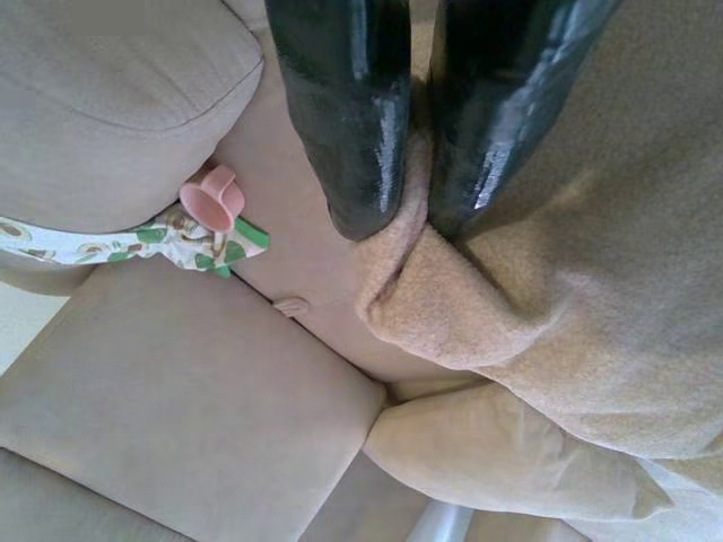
distance the surface at (677, 440) and the surface at (645, 384)
About 2.4 cm
Checking: how far is the green-patterned cloth seen at (124, 242) from my camera right now?
About 56.0 cm
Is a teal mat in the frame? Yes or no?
No
Where in the image do you see a pink cup, and how far from the camera (in centimeters)?
(215, 199), 50.2 cm
